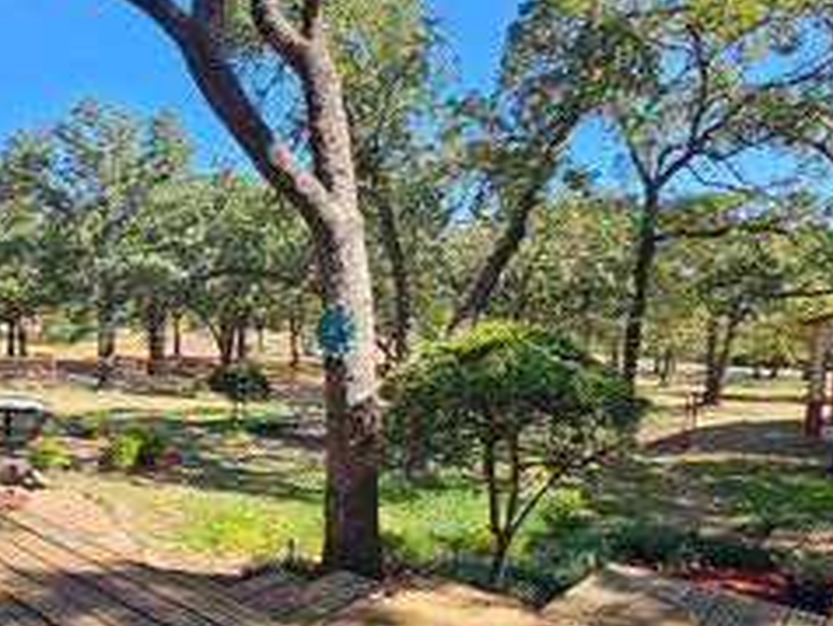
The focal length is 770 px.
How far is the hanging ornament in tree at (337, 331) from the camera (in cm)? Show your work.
Endpoints: (335, 304), (335, 358)
Physical size ≈ 31.9 cm
Size in the image = 358 - 304 = 54 px
Depth = focal length · physical size / size in the image = 770 · 31.9 / 54 = 454.9 cm
